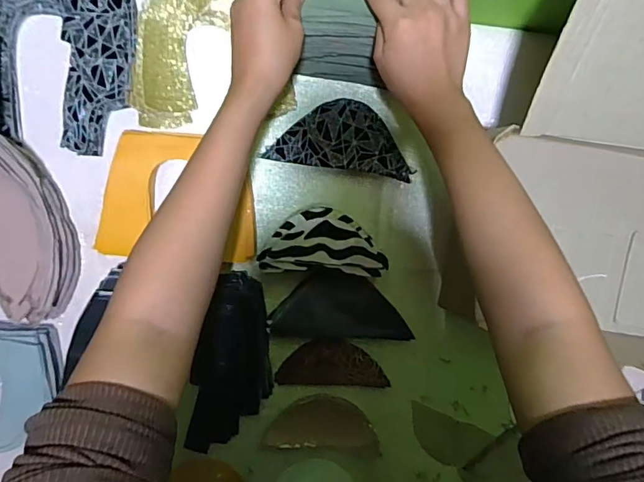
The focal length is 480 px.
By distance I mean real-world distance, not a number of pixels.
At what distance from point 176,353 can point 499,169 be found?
0.272 meters

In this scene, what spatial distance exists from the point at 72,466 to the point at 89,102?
366mm

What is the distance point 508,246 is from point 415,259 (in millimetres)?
198

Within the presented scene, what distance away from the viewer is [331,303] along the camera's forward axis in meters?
0.492

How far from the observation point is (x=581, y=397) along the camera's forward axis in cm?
28.9

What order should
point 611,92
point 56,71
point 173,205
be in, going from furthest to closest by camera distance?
point 56,71 → point 611,92 → point 173,205

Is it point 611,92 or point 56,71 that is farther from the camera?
point 56,71

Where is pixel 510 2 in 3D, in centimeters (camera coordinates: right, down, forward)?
(18.6, -23.6, 47.4)

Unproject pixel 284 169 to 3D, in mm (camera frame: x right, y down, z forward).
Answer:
(-41, -78, 523)

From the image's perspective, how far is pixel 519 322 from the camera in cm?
32.7

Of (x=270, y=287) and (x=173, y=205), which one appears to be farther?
(x=270, y=287)

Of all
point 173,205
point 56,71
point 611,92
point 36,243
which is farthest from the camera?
point 56,71

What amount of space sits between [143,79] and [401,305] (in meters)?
0.364

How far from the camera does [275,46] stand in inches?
14.98

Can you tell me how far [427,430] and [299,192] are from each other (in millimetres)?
306

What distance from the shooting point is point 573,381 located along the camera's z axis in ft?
0.970

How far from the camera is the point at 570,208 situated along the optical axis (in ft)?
1.797

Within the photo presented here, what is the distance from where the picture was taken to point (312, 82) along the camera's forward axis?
51.8cm

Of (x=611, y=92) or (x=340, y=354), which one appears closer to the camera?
(x=611, y=92)

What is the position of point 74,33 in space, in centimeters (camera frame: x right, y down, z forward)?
(-24.0, -20.2, 46.5)

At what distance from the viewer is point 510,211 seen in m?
0.351

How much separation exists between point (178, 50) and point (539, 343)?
44.1cm

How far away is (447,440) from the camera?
0.546m
